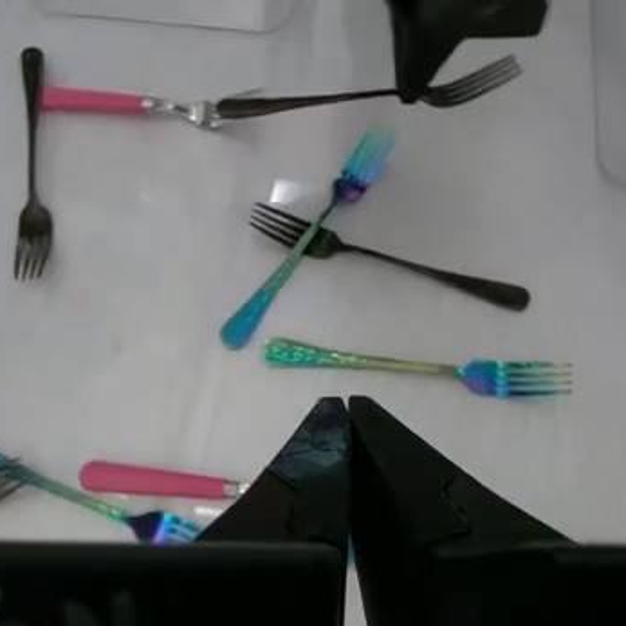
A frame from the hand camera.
Q1. Sweeping your eyes across the image from left to right, which do you reach first, the black fork at (x=316, y=100) or the pink-handled fork at (x=152, y=480)?
A1. The pink-handled fork.

Q2. From the camera's perspective, if the gripper moves sideways to knock the pink-handled fork at (x=152, y=480) aside, is the gripper side farthest from the pink-handled fork at (x=152, y=480) its right or left?
A2. Right.

